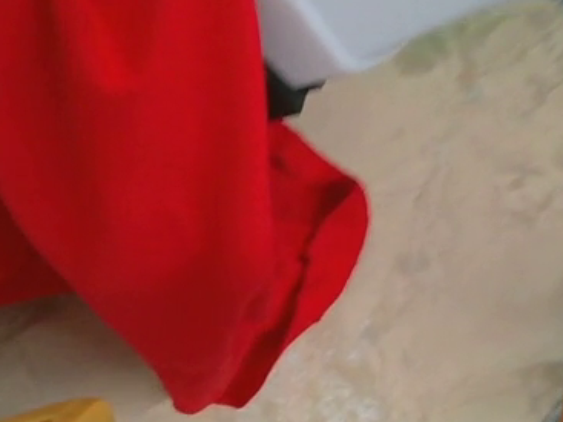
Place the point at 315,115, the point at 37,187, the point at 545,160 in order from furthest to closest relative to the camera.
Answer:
the point at 545,160, the point at 315,115, the point at 37,187

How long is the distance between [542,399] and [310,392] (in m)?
0.150

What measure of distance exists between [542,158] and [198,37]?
1.262 ft

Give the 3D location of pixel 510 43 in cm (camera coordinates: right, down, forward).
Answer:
(19.3, -14.1, 48.8)

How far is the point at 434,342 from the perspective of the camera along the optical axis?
349 millimetres

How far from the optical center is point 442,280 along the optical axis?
36.9 centimetres

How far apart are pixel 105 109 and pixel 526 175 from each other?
0.373 meters

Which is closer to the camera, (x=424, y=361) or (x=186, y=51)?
(x=186, y=51)

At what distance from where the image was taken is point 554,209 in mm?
424

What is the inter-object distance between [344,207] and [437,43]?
0.186m

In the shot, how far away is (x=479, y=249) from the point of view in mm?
388

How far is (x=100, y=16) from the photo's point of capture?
122mm

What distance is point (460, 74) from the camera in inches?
17.84

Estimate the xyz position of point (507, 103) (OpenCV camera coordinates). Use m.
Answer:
(0.177, -0.084, 0.455)

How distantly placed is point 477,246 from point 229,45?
0.305 m

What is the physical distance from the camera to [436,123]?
1.390 feet

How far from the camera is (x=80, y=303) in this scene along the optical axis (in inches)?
11.80

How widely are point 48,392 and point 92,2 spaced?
212 mm

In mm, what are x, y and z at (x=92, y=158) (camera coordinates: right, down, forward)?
(-42, -12, 136)

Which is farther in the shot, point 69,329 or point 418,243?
point 418,243

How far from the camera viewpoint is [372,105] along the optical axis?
0.412 meters

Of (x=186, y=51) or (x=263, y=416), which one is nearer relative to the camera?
(x=186, y=51)

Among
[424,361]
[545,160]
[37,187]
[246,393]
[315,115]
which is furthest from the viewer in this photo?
[545,160]
